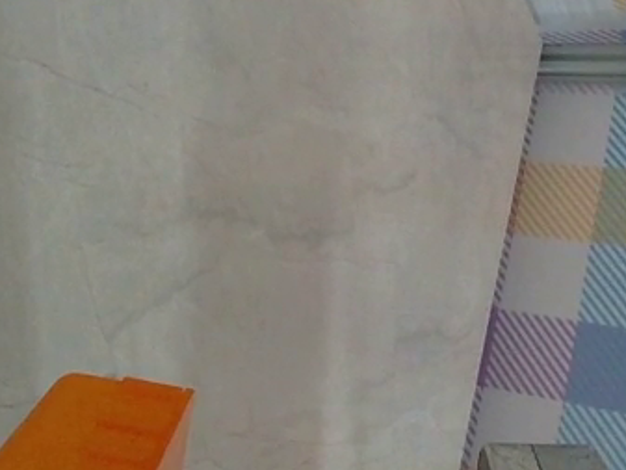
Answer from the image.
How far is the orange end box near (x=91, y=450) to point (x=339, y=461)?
39.6cm

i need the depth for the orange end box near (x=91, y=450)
11.1cm

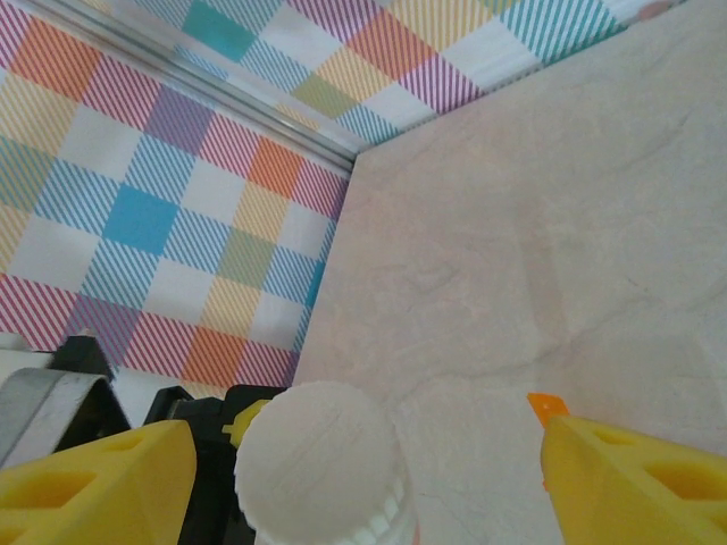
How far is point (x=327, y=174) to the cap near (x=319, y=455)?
80.6cm

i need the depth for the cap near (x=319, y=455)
10.8cm

